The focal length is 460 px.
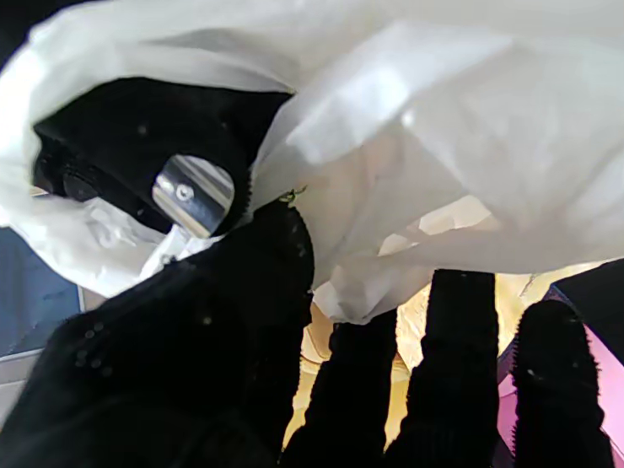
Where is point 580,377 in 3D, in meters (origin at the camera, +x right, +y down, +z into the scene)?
(0.069, 0.037, 0.119)

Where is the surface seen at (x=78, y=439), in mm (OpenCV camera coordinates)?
(-26, 23, 48)

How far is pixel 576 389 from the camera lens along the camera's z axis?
0.117 meters

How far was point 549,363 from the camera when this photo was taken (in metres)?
0.121

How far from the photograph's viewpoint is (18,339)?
18.12 inches

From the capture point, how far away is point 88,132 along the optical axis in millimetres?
97

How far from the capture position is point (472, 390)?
115mm

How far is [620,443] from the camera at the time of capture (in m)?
0.255

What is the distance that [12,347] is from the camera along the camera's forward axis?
45.3 cm

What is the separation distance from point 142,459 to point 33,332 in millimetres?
509

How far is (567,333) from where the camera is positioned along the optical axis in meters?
0.126

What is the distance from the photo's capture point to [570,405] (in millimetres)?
115

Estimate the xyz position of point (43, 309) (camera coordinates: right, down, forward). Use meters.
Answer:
(-0.296, 0.083, 0.490)
